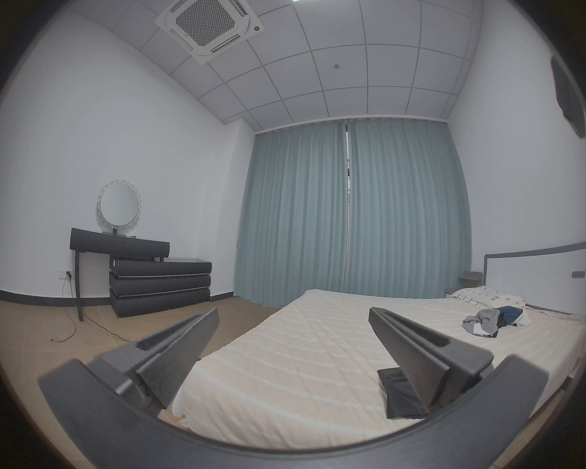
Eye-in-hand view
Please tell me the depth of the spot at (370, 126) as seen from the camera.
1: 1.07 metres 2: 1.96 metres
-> 2
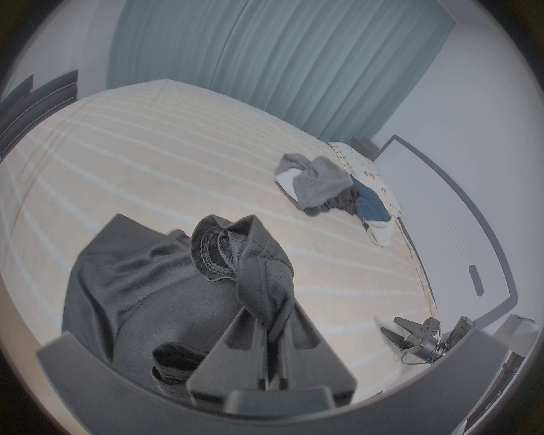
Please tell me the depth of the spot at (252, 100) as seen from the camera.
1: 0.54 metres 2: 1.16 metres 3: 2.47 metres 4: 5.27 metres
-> 2
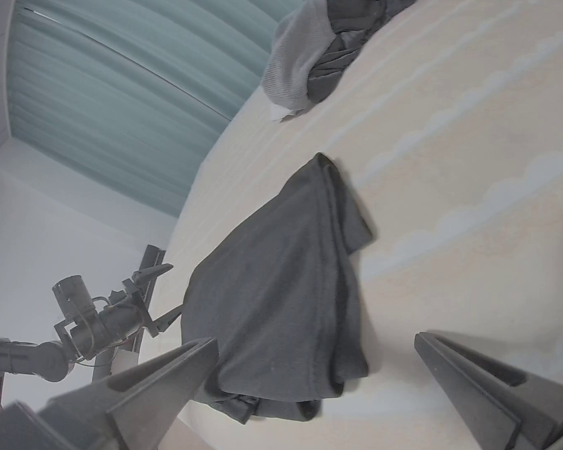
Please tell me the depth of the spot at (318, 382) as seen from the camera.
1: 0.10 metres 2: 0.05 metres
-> 1
